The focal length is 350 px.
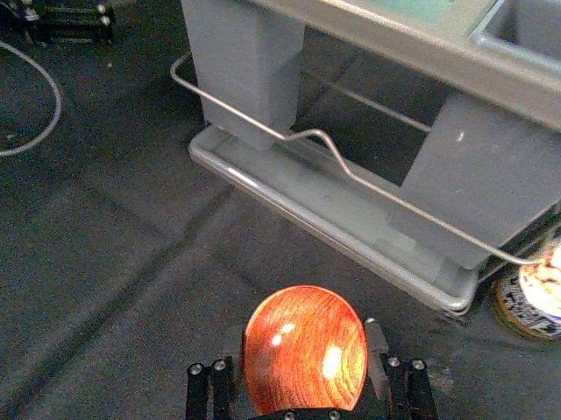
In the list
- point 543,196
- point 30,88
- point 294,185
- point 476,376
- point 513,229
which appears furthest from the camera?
point 30,88

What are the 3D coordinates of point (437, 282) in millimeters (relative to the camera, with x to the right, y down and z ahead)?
(106, 48, 230)

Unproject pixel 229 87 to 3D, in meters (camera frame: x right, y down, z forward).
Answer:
(-0.032, -0.077, 0.214)

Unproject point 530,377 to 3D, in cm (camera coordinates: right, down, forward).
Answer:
(15.8, 10.5, 21.5)

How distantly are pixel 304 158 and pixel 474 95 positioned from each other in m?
0.168

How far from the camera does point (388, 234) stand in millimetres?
255

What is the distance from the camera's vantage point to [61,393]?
0.203 metres

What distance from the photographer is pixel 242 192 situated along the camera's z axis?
0.278m

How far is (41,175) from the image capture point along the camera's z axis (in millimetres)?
280

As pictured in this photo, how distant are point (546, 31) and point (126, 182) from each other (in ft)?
0.907

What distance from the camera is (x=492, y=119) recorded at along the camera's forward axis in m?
0.133

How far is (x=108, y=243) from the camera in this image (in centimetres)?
25.3

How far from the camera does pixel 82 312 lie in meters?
0.228

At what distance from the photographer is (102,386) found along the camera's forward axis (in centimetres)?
20.6

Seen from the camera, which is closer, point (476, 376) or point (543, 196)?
point (543, 196)

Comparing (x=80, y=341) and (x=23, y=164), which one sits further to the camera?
(x=23, y=164)

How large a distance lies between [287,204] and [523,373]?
7.39 inches

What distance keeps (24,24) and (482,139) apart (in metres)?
0.276

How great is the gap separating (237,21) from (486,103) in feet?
0.401

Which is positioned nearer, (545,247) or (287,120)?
(545,247)

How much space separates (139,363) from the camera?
21.3cm

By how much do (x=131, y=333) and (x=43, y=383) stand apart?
0.054 meters

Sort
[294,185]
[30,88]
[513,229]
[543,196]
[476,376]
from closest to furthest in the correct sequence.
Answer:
[543,196] < [513,229] < [476,376] < [294,185] < [30,88]
